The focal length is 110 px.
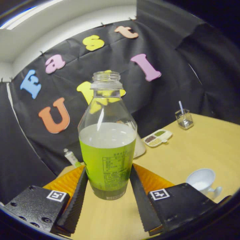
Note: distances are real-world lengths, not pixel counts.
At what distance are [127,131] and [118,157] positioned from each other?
29 millimetres

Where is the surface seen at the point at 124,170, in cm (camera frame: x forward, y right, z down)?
(10.3, 0.6, 6.1)

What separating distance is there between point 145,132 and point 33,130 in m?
1.028

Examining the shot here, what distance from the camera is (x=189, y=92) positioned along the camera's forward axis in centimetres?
79.6

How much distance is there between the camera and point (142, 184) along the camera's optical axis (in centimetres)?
8.7

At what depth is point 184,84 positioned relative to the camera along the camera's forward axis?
787 mm

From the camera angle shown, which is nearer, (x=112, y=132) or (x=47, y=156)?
(x=112, y=132)

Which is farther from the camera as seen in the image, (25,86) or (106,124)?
(25,86)

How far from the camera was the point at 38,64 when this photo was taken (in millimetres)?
737

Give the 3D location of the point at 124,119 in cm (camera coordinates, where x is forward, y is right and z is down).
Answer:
(10.1, 0.4, -0.1)

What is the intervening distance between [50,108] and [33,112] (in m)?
0.211

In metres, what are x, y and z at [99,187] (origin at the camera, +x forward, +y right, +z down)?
(0.106, -0.023, 0.097)

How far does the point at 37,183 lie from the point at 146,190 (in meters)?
1.040

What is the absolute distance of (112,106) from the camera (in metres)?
0.100

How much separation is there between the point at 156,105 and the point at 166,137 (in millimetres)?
357

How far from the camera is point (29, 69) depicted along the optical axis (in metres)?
0.726

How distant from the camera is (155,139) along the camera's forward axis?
0.614 m

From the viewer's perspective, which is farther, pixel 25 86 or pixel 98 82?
pixel 25 86

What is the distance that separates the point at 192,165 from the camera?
0.291 metres

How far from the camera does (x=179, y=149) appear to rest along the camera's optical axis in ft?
1.415

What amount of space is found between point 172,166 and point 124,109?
39.2 centimetres
